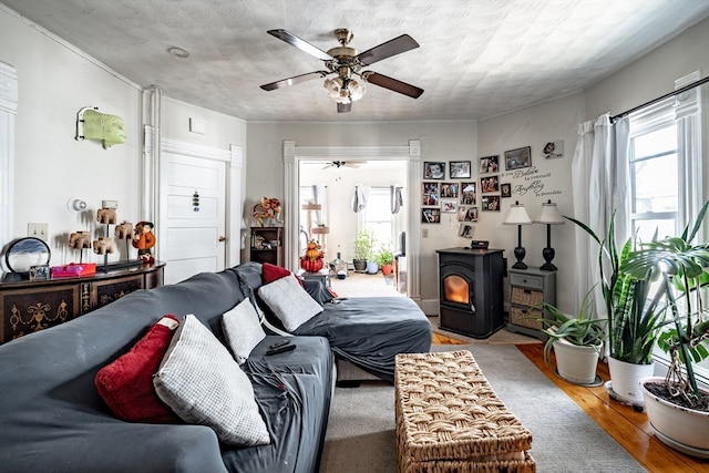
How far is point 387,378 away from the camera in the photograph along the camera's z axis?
2342mm

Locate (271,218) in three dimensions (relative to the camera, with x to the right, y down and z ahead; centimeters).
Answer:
(-109, -23, 429)

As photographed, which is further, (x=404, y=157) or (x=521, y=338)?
(x=404, y=157)

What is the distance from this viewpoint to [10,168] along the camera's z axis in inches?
86.5

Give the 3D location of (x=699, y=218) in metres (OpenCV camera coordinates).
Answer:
(1.97, -0.10, 1.85)

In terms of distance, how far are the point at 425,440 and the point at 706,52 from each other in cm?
298

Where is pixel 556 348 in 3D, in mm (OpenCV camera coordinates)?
(1590, 880, 2547)

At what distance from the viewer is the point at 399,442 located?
4.84 ft

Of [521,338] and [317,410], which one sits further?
[521,338]

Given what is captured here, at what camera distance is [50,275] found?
7.18 ft

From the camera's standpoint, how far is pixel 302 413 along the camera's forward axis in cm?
134

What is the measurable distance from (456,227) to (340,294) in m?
2.41

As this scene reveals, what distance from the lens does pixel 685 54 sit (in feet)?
7.46

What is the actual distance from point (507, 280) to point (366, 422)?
2710 mm

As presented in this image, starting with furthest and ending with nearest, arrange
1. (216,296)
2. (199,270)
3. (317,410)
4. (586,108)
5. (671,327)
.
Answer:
1. (199,270)
2. (586,108)
3. (671,327)
4. (216,296)
5. (317,410)

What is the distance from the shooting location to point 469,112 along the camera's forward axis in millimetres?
4035

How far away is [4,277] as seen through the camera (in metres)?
2.13

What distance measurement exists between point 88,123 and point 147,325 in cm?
234

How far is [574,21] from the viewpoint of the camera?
222cm

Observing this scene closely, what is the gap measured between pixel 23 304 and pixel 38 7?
6.33 ft

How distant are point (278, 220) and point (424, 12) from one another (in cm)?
291

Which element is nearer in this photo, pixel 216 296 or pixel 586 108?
pixel 216 296

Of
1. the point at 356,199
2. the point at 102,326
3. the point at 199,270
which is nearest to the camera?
the point at 102,326
